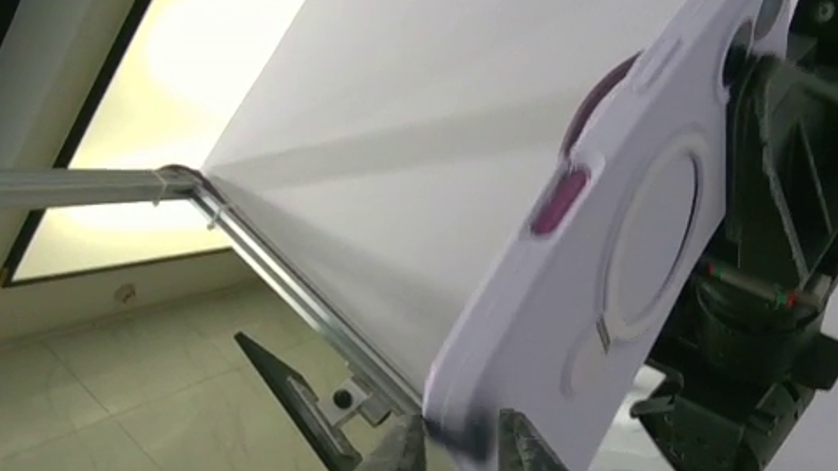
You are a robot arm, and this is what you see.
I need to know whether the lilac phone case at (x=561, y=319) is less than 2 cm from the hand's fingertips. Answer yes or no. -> no
